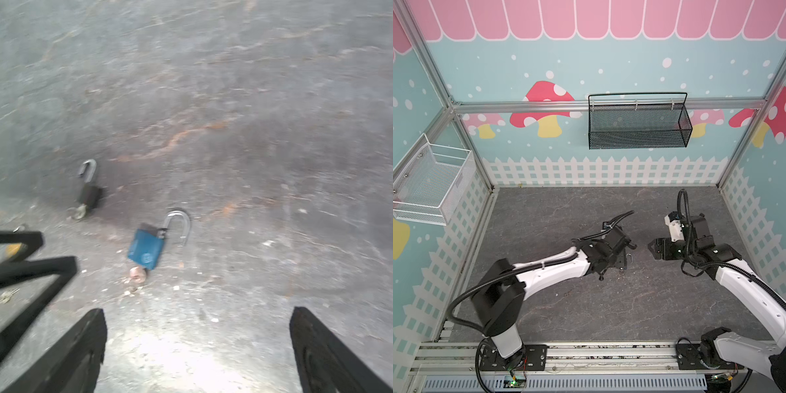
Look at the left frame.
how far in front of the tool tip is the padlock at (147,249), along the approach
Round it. The approach-axis offset between the TCP and the padlock at (147,249) is 15 cm.
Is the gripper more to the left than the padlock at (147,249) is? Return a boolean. False
